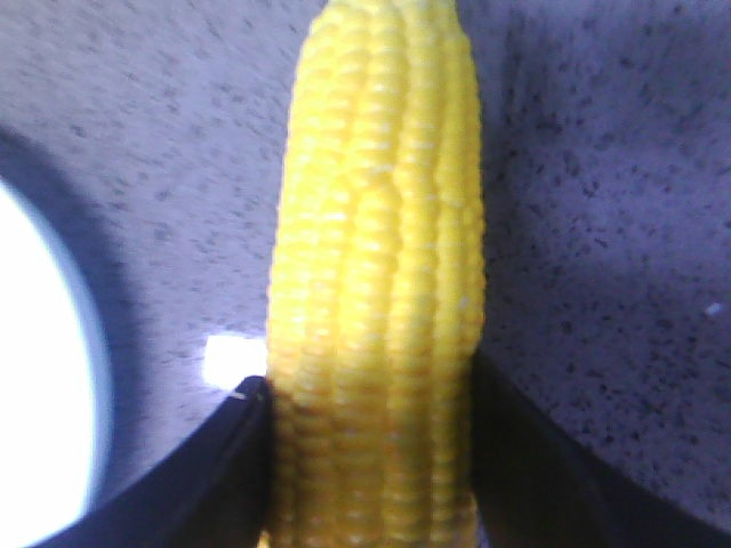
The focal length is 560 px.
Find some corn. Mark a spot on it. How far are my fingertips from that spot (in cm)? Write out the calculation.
Where the fingertips would meet: at (376, 414), depth ≈ 11.7 cm
Corn: at (374, 325), depth ≈ 9.9 cm
Forward = object depth - fingertip depth = 9.9 - 11.7 = -1.8 cm
Right of the fingertips ≈ -0.1 cm
Down from the fingertips ≈ -2.0 cm
Total distance = √(forward² + right² + down²) = √((-1.8)² + (-0.1)² + (-2.0)²) = 2.7 cm
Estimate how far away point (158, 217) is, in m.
0.186
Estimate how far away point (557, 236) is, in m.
0.158
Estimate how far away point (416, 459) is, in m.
0.080
